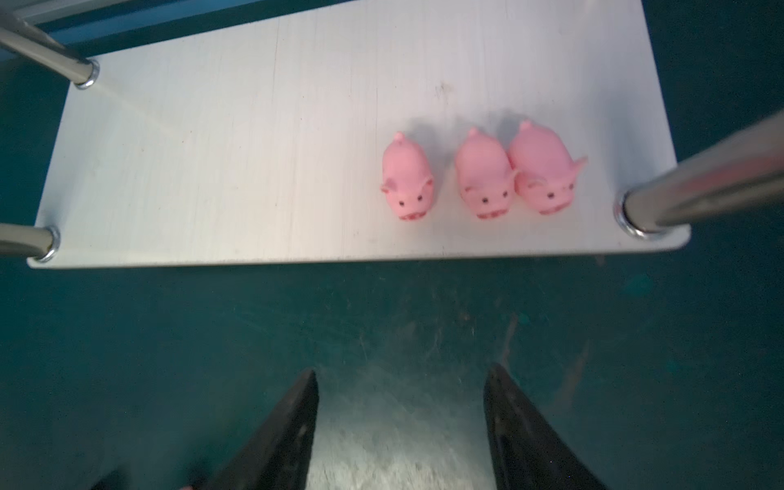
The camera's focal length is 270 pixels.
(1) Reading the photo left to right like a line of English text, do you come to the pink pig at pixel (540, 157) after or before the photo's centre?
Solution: After
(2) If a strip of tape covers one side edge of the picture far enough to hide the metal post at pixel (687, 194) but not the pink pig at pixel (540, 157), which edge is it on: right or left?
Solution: Right
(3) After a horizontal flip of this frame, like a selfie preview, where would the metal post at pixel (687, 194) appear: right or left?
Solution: Left
